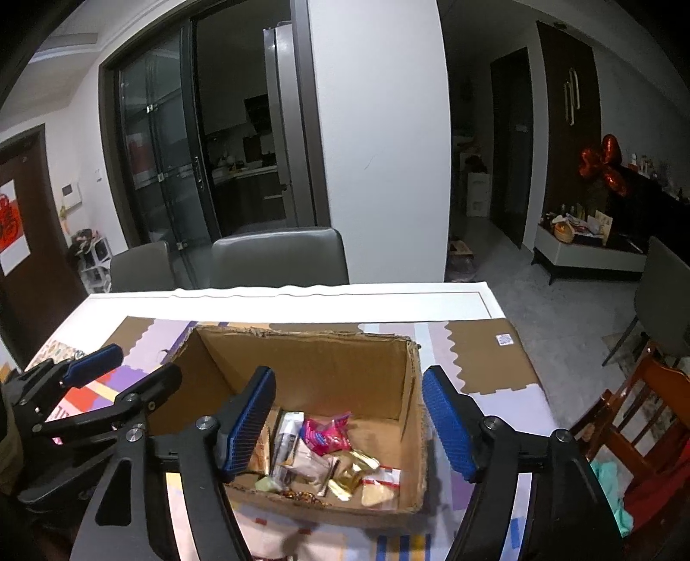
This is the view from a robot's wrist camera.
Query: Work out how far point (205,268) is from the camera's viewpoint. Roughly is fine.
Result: About 1.68 m from the camera.
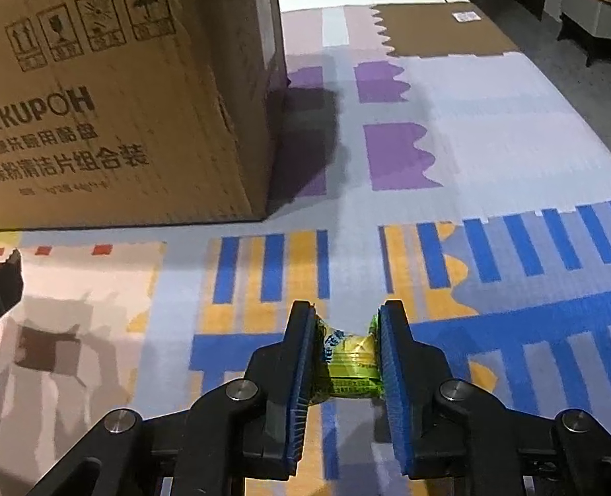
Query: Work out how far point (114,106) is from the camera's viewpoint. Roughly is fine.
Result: About 0.15 m from the camera.
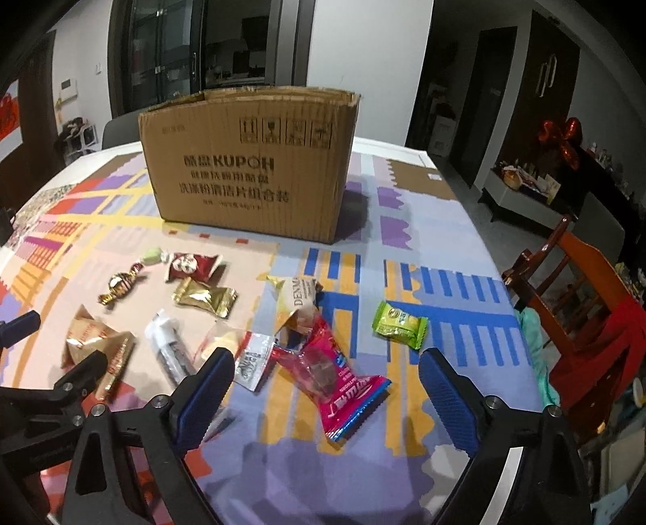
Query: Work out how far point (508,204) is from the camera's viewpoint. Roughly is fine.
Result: About 1.68 m from the camera.
